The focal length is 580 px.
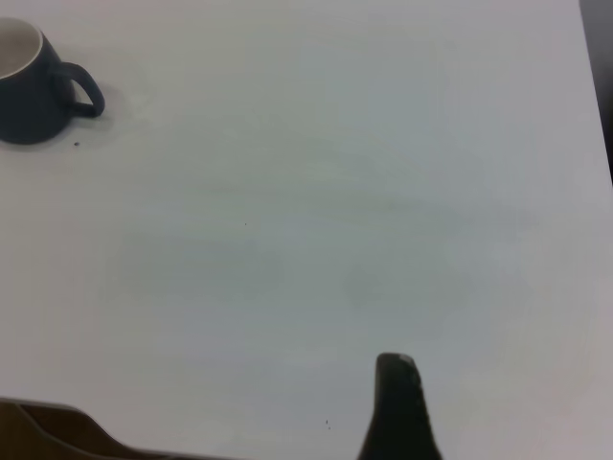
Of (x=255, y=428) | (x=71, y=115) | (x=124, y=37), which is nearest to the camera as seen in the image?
(x=255, y=428)

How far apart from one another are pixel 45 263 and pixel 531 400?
41.2cm

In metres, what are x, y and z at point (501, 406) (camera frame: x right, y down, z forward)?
(0.155, 0.133, 0.454)

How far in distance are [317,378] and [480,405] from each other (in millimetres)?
127

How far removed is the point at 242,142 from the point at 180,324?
0.19m

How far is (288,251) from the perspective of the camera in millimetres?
512

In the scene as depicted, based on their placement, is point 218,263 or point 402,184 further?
point 402,184

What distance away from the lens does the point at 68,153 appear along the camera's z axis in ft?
1.82

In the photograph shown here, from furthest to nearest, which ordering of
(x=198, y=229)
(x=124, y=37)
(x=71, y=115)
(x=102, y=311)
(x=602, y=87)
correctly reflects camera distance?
(x=602, y=87)
(x=124, y=37)
(x=71, y=115)
(x=198, y=229)
(x=102, y=311)

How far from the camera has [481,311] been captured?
0.49 m

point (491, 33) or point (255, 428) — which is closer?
point (255, 428)

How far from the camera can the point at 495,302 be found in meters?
0.50

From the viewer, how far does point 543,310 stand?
0.49 meters

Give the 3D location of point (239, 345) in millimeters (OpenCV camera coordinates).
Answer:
(-49, 89, 470)

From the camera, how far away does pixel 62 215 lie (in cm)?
52.3

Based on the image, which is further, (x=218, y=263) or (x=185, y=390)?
(x=218, y=263)

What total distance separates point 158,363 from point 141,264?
89 mm

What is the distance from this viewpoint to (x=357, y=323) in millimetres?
483

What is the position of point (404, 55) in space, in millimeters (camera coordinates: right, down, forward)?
(111, -194, 630)

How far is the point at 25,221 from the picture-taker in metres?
0.52

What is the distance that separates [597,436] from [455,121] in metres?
0.31

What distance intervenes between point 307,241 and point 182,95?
0.686 feet

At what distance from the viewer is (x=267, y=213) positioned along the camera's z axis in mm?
530
